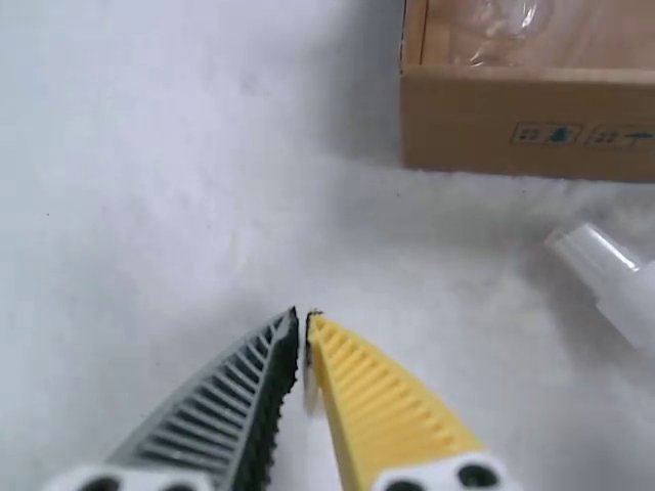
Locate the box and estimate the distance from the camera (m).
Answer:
(512, 123), 0.140 m

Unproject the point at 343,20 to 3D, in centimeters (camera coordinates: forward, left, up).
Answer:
(20.6, -0.7, 10.1)

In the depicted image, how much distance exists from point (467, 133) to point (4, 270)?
0.642 ft

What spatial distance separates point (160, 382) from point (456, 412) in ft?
0.341

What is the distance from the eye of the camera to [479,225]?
16.3 cm

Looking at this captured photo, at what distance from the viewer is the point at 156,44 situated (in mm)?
225

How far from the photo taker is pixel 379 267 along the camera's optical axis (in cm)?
16.6

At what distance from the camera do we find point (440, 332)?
154 mm

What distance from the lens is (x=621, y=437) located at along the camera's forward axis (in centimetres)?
13.5

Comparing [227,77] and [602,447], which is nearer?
[602,447]

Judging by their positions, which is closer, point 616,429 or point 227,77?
point 616,429

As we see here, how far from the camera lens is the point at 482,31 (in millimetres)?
184

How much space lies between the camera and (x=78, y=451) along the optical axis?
166mm

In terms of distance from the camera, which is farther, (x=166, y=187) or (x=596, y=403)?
(x=166, y=187)

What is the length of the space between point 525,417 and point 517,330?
2.6cm

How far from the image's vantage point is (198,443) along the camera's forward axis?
0.083 meters

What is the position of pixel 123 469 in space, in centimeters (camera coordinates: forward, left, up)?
(7.3, 3.2, -3.5)

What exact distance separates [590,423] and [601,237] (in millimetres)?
56
